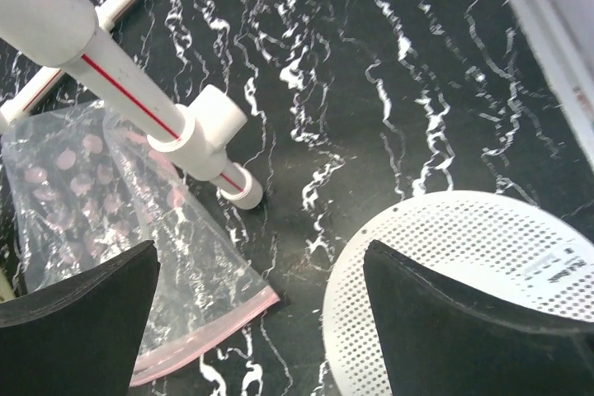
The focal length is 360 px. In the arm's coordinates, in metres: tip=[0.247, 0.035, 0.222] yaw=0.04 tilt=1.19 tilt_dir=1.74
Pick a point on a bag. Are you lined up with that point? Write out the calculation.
Bag: at (104, 207)
Going straight down, the gripper lands at: (329, 283)
Offset right in the picture ≈ -0.231 m
Offset up in the picture ≈ 0.083 m
Picture right, in the arm's axes = (cos(yaw), sin(yaw)) = (cos(0.04), sin(0.04)) = (0.999, 0.040)
Picture up, in the arm's axes = (-sin(yaw), cos(yaw)) = (-0.040, 0.999)
Move = offset right × picture right + offset up × picture up = -0.231 × (0.999, 0.040) + 0.083 × (-0.040, 0.999) = (-0.234, 0.074) m
Target = tip + move = (0.247, 0.035) + (-0.234, 0.074) = (0.013, 0.109) m
Distance to move = √((-0.234)² + 0.074²) = 0.245 m
Lined up (within 0.02 m)? 0.245 ≥ 0.02, so no
